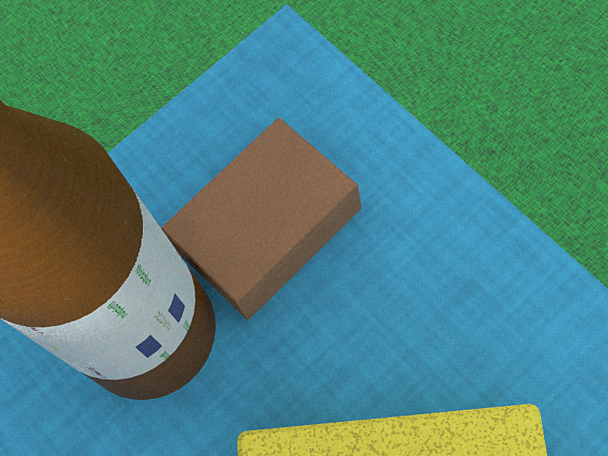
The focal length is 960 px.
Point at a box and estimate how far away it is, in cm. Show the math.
Pixel: (263, 217)
Edge pixels: (202, 276), (324, 156)
Size in pixels = √((324 - 202)² + (276 - 156)²) = 171 px
Physical size ≈ 7.1 cm
Depth = focal length · physical size / size in pixels = 960 · 7.1 / 171 = 39.9 cm
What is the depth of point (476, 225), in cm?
41.6
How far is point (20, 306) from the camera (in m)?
0.278
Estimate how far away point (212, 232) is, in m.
0.398
